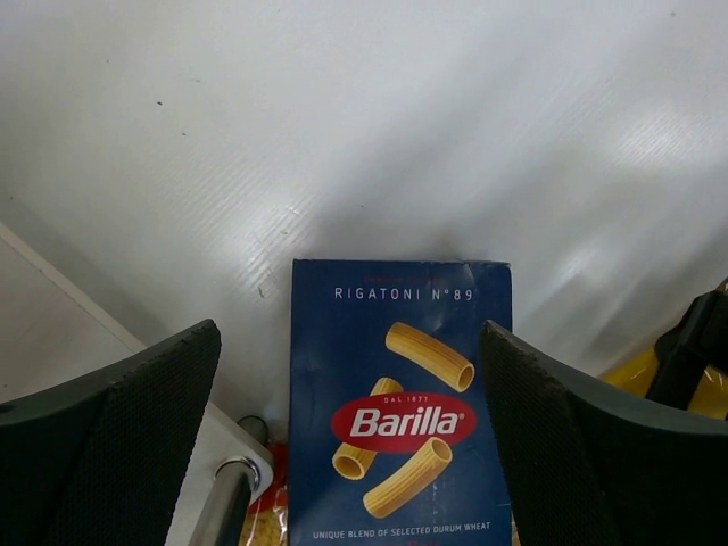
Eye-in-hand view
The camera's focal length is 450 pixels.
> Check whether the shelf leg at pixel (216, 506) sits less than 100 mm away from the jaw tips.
No
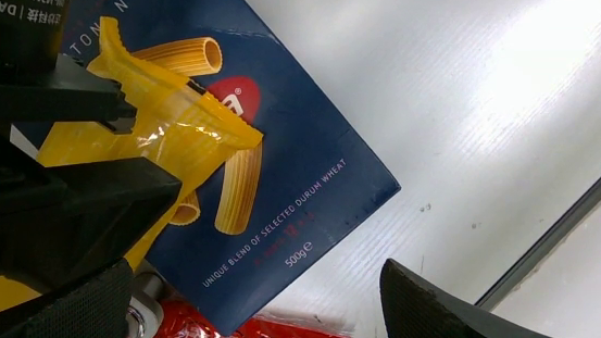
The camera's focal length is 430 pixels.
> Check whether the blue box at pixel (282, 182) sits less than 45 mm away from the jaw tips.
No
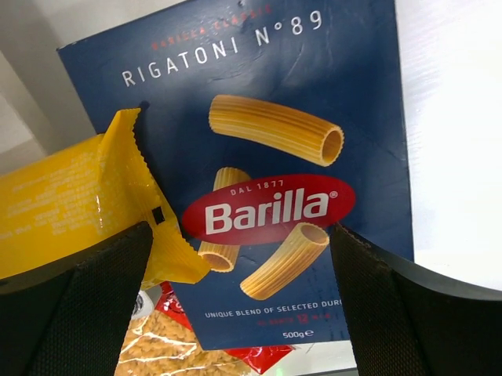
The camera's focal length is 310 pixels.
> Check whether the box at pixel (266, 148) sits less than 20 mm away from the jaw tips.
No
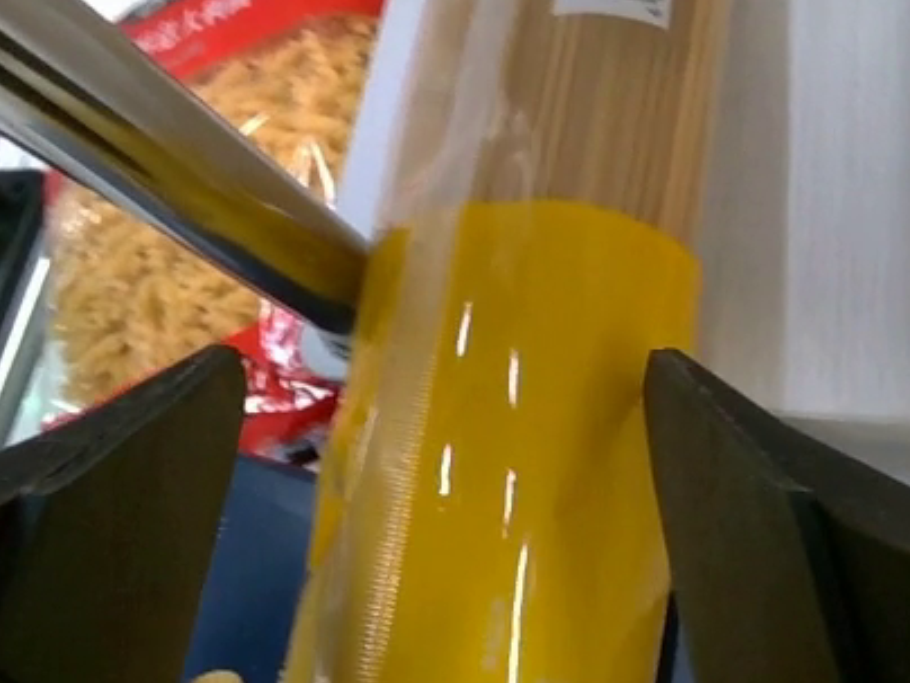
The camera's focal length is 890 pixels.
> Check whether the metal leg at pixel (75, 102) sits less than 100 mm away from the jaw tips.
Yes
